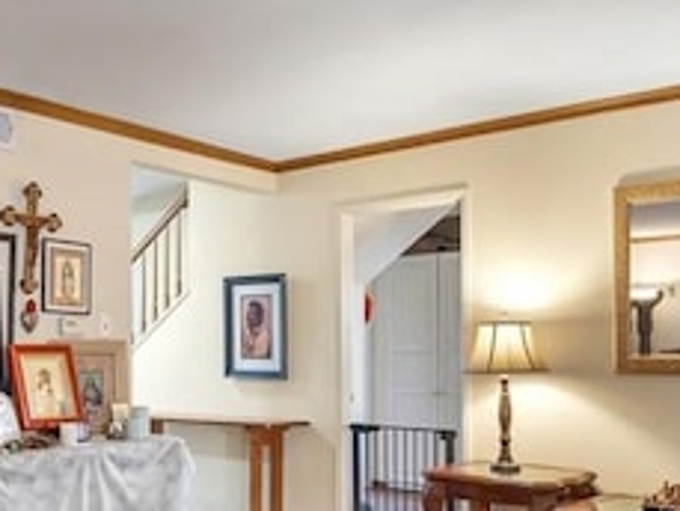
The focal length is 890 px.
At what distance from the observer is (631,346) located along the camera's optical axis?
15.5 ft

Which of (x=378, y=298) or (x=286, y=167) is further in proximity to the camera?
(x=378, y=298)

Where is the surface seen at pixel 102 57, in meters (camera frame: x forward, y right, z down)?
(4.01, -1.06, -0.85)

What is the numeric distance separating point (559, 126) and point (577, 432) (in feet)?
5.40

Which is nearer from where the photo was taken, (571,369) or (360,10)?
(360,10)

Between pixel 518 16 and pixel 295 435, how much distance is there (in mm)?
3213

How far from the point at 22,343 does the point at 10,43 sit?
1461mm

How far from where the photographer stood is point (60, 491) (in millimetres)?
3927

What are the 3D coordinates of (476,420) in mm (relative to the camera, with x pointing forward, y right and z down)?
(5210, 777, 974)

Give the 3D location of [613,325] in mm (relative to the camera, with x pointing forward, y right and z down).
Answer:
(4808, 1397, 389)

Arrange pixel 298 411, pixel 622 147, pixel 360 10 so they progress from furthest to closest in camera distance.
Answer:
1. pixel 298 411
2. pixel 622 147
3. pixel 360 10

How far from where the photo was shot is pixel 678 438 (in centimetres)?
455

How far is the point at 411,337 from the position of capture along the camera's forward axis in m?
8.74

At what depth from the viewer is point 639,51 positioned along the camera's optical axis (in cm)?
421

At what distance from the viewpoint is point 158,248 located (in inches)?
281

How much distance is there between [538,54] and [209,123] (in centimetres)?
186

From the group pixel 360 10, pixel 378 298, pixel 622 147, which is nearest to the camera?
pixel 360 10

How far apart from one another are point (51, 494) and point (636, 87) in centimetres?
345

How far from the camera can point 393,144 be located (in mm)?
5675

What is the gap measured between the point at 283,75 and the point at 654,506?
2592 mm

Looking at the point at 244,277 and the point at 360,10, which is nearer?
the point at 360,10

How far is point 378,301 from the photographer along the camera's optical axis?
900cm

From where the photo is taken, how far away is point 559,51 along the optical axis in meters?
4.18
